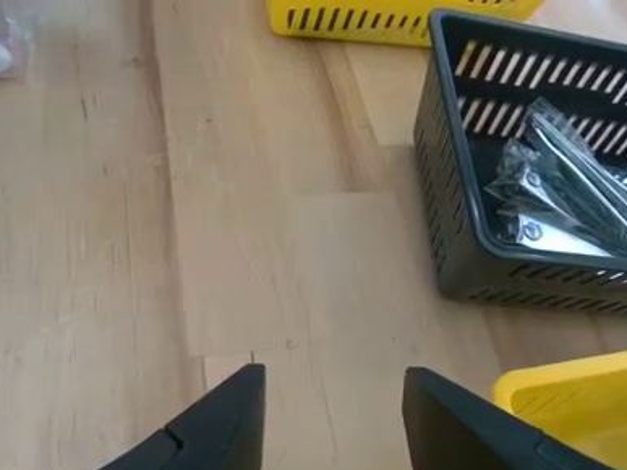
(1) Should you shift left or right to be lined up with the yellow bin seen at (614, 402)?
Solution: right
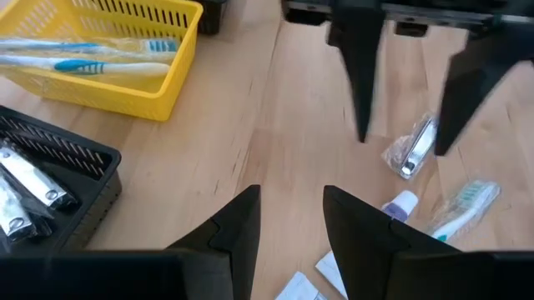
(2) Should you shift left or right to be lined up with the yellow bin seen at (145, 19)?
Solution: left
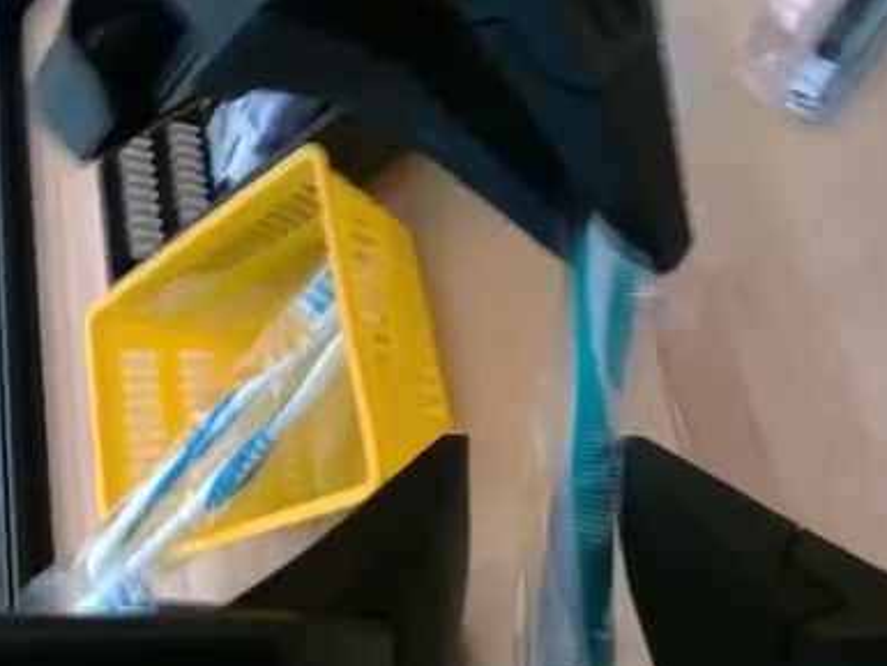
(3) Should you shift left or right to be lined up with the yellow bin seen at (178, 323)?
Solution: left
